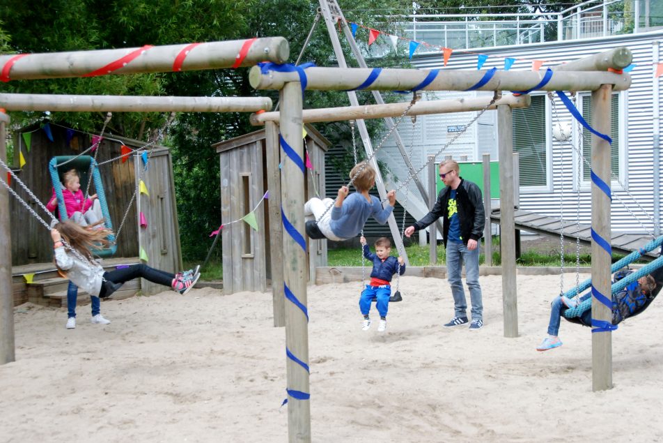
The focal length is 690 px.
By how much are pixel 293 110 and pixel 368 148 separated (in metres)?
6.03

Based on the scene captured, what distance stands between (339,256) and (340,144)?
2571mm

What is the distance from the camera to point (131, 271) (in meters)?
6.57

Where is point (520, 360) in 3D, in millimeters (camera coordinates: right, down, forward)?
(1568, 1149, 5730)

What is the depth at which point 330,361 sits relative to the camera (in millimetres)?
5855

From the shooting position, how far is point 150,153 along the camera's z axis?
32.9ft

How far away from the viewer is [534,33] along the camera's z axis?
1434cm

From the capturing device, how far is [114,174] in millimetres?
11195

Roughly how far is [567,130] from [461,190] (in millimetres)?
7486

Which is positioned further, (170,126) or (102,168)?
(170,126)

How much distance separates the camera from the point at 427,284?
921cm

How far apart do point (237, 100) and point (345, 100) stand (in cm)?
675

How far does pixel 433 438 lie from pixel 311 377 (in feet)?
5.04

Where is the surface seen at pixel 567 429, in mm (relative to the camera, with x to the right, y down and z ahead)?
(1395, 1228, 4090)

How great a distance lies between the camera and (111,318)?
836 cm

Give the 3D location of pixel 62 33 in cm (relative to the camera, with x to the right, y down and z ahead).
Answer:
(-379, -265, 973)

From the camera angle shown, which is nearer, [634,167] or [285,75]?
[285,75]

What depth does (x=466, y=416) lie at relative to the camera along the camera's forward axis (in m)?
4.40

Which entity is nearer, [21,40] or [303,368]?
[303,368]

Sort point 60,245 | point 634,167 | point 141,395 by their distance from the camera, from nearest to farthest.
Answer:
1. point 141,395
2. point 60,245
3. point 634,167

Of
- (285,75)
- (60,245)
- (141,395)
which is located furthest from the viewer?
(60,245)

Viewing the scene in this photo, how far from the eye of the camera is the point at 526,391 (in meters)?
4.86

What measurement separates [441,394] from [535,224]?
5.99 metres
